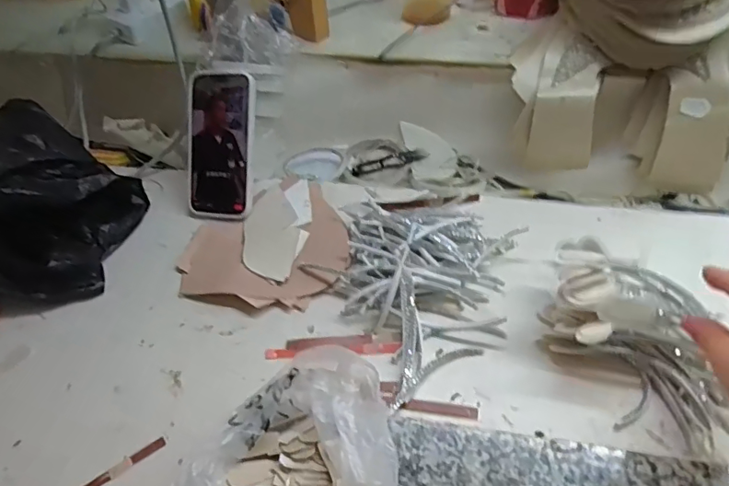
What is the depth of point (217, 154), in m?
0.61
